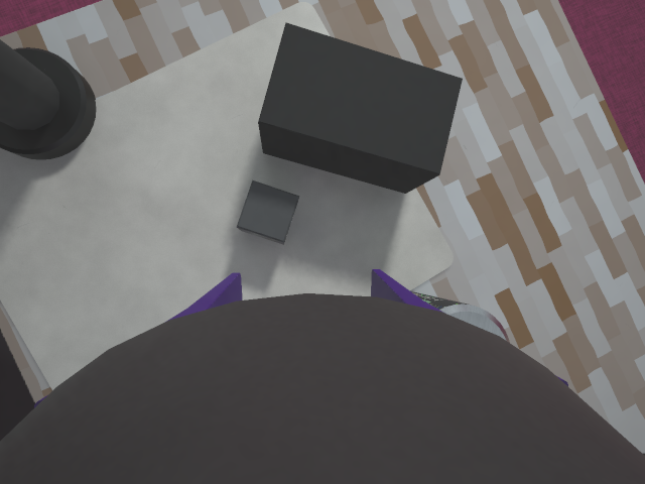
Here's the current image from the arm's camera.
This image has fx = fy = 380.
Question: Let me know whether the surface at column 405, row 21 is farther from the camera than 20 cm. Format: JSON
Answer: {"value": true}

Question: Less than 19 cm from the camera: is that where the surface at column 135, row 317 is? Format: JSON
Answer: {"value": false}

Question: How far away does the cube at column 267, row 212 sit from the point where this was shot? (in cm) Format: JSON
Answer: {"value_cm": 31.0}

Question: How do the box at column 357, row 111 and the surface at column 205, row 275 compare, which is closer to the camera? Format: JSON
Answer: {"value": "box at column 357, row 111"}

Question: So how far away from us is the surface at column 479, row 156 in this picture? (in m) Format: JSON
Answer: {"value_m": 0.378}

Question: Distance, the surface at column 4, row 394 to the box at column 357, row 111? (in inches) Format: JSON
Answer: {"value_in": 29.1}

